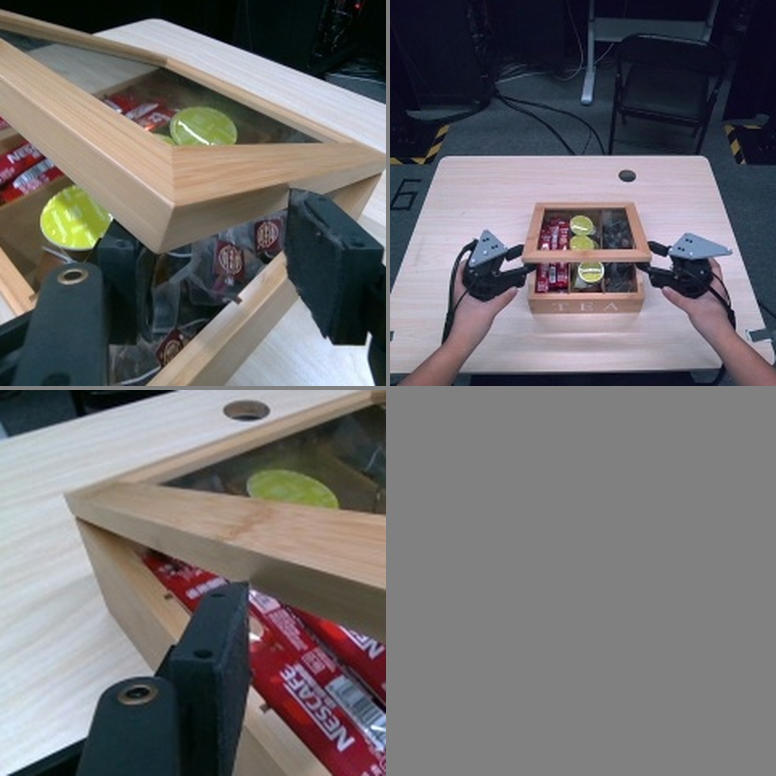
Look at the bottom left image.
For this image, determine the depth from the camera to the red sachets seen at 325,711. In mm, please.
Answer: I'd say 167 millimetres.
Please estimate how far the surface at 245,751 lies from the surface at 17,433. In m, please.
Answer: Just about 1.932 metres.
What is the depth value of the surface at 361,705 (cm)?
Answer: About 17.3 centimetres from the camera.
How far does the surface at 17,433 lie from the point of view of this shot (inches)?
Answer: 74.4 inches or so.
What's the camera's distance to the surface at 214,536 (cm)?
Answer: Somewhere near 13.2 centimetres.
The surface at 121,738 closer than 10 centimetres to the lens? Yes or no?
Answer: yes
